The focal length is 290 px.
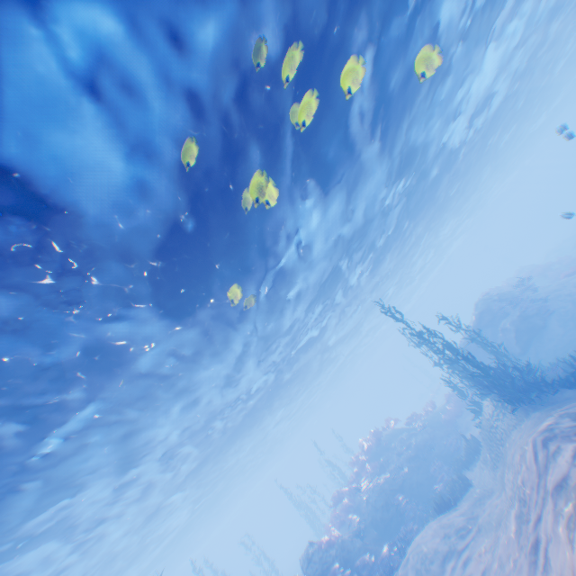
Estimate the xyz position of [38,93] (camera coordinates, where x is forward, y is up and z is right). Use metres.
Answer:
(4.78, 3.23, -4.14)

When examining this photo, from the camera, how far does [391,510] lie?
1666 centimetres

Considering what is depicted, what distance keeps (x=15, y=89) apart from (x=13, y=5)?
1.08 meters

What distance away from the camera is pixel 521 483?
7.46 meters

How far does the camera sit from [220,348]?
14.5 meters

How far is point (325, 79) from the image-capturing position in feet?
29.2

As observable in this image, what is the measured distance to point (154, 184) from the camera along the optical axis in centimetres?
709

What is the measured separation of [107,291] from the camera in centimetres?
796

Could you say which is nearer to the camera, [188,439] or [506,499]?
[506,499]

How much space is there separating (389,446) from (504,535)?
16.5 meters

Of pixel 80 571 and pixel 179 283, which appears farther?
pixel 80 571

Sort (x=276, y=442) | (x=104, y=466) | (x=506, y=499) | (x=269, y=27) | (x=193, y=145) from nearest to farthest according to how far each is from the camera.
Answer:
(x=193, y=145) < (x=269, y=27) < (x=506, y=499) < (x=104, y=466) < (x=276, y=442)

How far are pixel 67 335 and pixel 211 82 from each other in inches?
295

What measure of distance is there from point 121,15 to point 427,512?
21716 millimetres

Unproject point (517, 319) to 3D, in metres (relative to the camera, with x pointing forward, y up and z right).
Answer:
(19.77, -2.19, 15.78)

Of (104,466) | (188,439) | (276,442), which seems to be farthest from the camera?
(276,442)

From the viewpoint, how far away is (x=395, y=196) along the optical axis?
18938 mm

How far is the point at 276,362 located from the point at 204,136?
58.4 ft

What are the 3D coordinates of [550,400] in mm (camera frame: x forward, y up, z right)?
(10344, -4024, 9423)

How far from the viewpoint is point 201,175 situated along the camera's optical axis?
7859mm

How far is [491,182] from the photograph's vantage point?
141 feet

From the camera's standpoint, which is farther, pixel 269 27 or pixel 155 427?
pixel 155 427

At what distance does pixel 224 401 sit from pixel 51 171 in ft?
56.0
